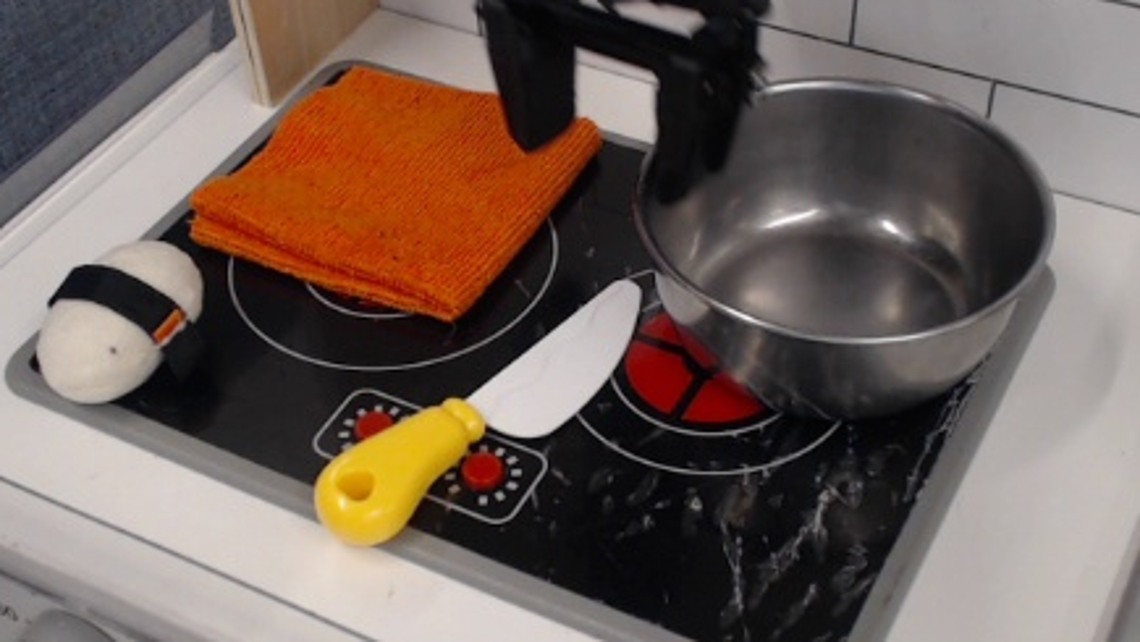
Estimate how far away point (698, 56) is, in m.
0.445
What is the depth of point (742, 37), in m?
0.441
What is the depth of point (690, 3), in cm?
43.9
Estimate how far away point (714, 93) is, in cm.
45.3
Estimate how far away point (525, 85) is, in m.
0.492
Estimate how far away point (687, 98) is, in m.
0.449
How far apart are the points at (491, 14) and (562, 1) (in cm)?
2.2
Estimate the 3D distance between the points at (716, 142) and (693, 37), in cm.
4.4
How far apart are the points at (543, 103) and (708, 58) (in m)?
0.077
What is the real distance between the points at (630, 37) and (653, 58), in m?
0.009
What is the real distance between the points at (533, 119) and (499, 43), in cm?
2.9
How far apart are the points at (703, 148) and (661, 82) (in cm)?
3.4
